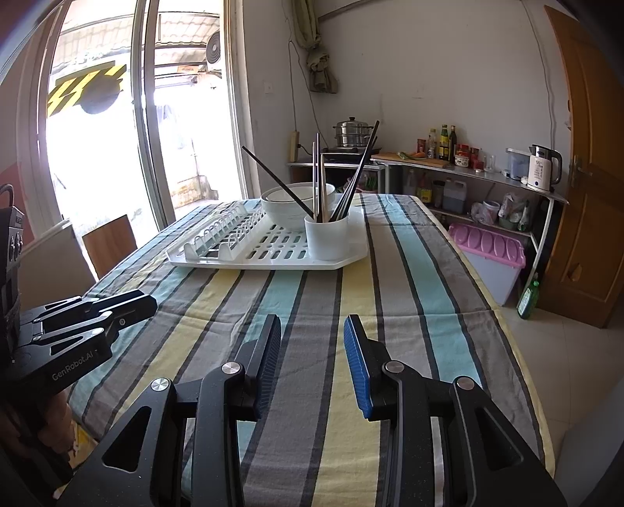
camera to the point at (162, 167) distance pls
1.077 meters
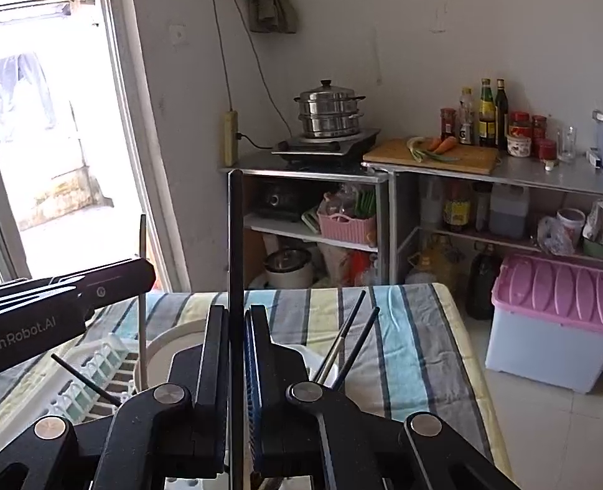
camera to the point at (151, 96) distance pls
1.269 meters
